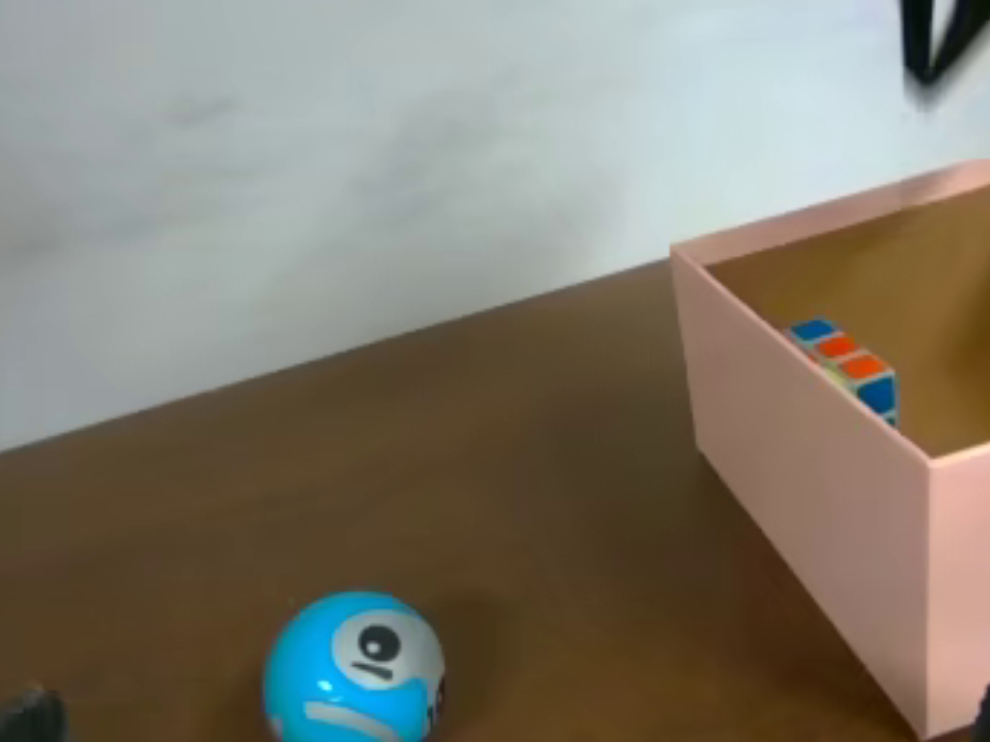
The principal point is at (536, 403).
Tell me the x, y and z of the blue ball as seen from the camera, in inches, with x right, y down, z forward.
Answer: -2.2, 3.1, 11.3
